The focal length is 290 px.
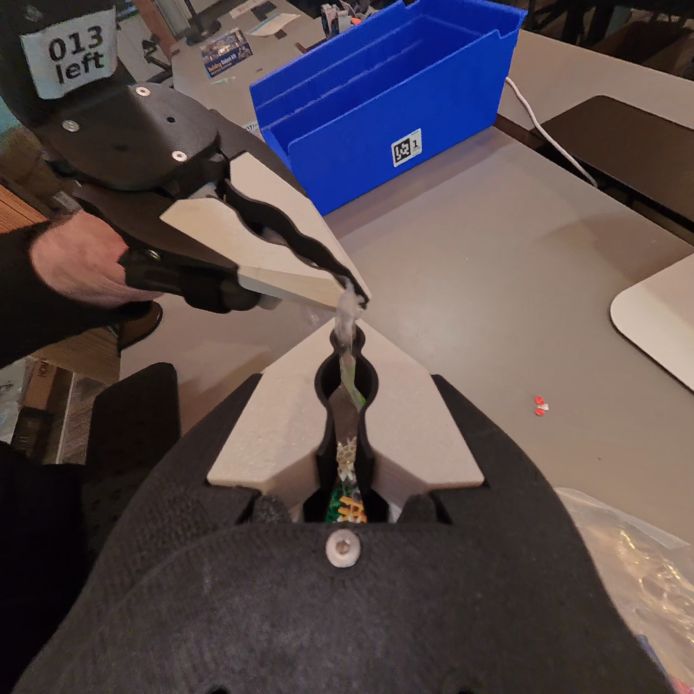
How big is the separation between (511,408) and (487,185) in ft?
0.88

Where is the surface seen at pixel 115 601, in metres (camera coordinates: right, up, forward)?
(-0.037, -0.040, 0.046)

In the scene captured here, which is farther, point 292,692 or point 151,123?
point 151,123

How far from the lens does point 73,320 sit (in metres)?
0.22

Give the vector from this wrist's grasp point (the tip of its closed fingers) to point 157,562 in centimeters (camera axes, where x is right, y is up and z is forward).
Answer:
(-3.3, -5.2, -10.2)

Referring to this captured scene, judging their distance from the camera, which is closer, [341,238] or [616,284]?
[616,284]

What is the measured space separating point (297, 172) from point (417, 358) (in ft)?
0.83

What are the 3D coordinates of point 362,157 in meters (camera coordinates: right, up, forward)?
(0.018, 0.230, 0.352)

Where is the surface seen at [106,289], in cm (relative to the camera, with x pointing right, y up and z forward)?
(-15.6, 3.7, 19.0)

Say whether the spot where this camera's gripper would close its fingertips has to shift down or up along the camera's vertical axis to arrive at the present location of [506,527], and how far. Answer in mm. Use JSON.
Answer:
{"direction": "down", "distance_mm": 50}

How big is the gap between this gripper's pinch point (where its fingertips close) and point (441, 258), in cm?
20.8

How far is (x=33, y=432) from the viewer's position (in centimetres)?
160.5

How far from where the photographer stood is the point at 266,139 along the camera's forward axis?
44.5cm

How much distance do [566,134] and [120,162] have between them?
1.490 ft

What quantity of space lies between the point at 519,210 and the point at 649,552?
12.00 inches

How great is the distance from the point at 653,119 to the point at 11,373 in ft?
9.33

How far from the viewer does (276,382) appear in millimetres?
91

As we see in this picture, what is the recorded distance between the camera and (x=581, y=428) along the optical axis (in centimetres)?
21.0

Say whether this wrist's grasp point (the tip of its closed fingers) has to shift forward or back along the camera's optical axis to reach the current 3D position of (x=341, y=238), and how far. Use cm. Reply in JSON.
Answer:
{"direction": "forward", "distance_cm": 22.0}

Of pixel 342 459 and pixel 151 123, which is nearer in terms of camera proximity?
pixel 151 123

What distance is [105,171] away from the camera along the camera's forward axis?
125 millimetres

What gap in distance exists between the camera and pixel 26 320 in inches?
8.24

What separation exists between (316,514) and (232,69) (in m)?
1.76

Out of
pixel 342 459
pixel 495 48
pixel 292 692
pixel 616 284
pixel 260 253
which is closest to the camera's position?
pixel 292 692

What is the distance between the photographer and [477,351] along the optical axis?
0.844 feet

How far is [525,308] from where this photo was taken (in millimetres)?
263

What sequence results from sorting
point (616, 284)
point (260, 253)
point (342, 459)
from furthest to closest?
point (616, 284)
point (342, 459)
point (260, 253)
